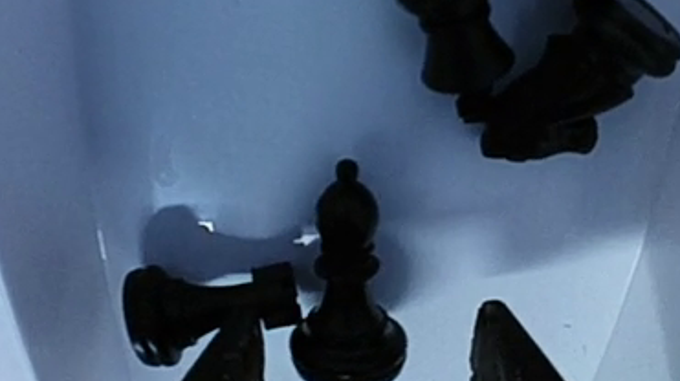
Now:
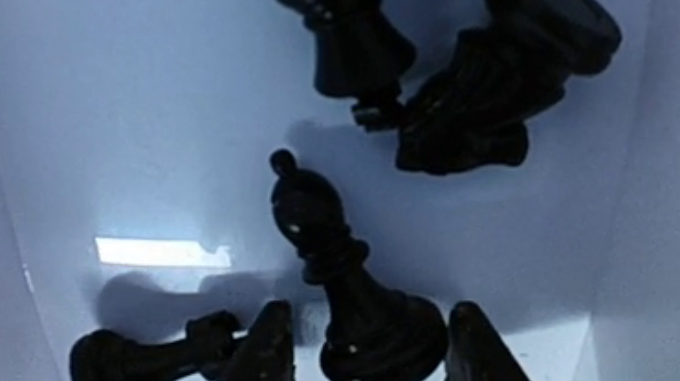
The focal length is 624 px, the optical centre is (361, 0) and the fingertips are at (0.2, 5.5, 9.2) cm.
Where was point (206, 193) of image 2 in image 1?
[292, 163]
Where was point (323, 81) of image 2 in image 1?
[431, 76]
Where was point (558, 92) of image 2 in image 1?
[628, 91]
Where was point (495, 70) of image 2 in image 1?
[580, 71]
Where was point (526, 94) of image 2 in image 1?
[603, 92]
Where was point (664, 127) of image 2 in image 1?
out of view
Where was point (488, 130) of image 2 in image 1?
[566, 123]
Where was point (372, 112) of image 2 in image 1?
[471, 106]
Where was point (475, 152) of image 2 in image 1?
[553, 142]
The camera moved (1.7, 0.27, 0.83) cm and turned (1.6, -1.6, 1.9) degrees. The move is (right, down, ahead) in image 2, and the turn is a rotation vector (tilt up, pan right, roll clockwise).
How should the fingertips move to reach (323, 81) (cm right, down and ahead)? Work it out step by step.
In image 1: (431, 76)
Lens distortion: small
With the camera's turn undone = (431, 76) rotated by (-1.6, 1.6, -1.9) degrees = (452, 91)
Parallax in x = 452 - 323 = 129 px
Pixels from centre = 452 - 361 = 91 px
Depth = (focal length * move right - pixels from centre * move ahead) / parallax = (624 * 1.7 - 91 * 0.83) / 129 = (1060.8 - 75.53) / 129 = 985.27 / 129 = 7.6 cm
Right of the camera = (x - centre x) * depth / focal length = (323 - 361) * 7.6 / 624 = -0.5 cm
Down from the camera = (y - centre y) * depth / focal length = (81 - 0) * 7.6 / 624 = 1.0 cm
Offset = (right, down, depth) - fingertips = (-0.5, 1.0, 7.6) - (0.2, 5.5, 9.2) = (-0.7, -4.5, -1.6) cm
Between the fingers? no
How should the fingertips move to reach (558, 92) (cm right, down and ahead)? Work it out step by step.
In image 1: (628, 91)
Lens distortion: too large to triangulate
Depth ≈ 7.3 cm
Right of the camera = (x - centre x) * depth / focal length = (558 - 361) * 7.3 / 624 = 2.3 cm
Down from the camera = (y - centre y) * depth / focal length = (92 - 0) * 7.3 / 624 = 1.1 cm
Offset = (right, down, depth) - fingertips = (2.3, 1.1, 7.3) - (0.2, 5.5, 9.2) = (2.1, -4.4, -1.9) cm
Between the fingers? no
